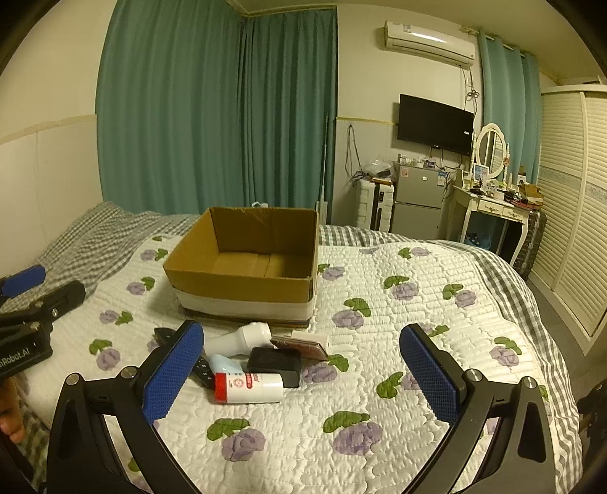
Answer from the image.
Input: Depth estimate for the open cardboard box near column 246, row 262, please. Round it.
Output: 47 centimeters.
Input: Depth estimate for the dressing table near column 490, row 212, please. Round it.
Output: 144 centimeters.
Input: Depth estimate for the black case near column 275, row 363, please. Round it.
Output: 26 centimeters.
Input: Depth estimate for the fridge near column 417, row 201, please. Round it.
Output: 167 centimeters.
